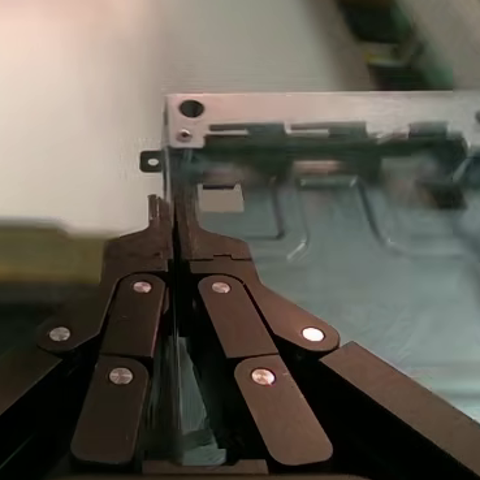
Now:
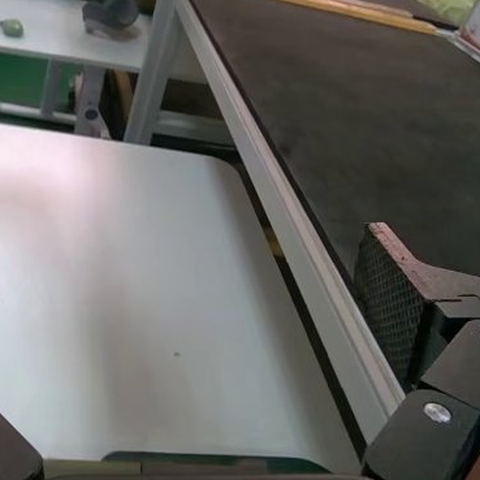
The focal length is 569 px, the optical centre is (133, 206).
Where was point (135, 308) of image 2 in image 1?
[206, 90]
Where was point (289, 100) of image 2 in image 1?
out of view
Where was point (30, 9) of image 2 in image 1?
out of view
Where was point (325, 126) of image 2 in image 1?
out of view
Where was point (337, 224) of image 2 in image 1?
out of view
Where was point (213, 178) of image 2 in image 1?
out of view
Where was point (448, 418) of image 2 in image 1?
on the gripper
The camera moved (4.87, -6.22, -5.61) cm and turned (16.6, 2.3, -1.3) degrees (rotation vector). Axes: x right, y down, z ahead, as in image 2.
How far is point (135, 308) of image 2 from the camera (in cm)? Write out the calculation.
Match in image 1: (206, 90)
Lens distortion: small
Without the rotation = (206, 90) rotated by (-16.6, -2.3, 1.3) degrees = (182, 258)
Disparity in y = 258 - 308 = -50 px
Pixels from centre = 258 - 206 = 52 px
Depth = (focal length * move down - pixels from centre * move ahead) / disparity = (569 * (-6.22) - 52 * (-5.61)) / (-50) = (-3539.18 - (-291.72)) / (-50) = -3247.46 / (-50) = 64.9 cm
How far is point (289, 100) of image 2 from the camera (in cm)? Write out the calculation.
Match in image 1: out of view, so can't triangulate
Estimated depth ≈ 65.5 cm
